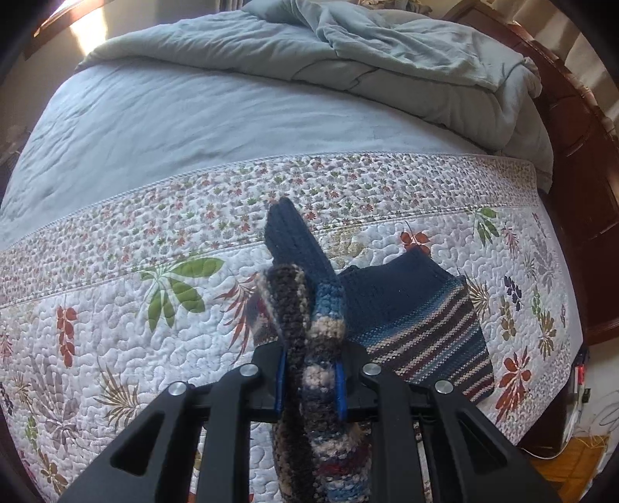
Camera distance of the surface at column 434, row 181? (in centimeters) Approximately 43 centimeters
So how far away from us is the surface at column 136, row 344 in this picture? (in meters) Approximately 0.25 meters
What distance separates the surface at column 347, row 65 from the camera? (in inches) Approximately 17 inches
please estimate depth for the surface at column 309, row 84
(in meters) Approximately 0.49 meters
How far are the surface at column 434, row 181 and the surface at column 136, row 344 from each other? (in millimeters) Approximately 603 millimeters
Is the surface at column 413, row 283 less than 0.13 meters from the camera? Nope
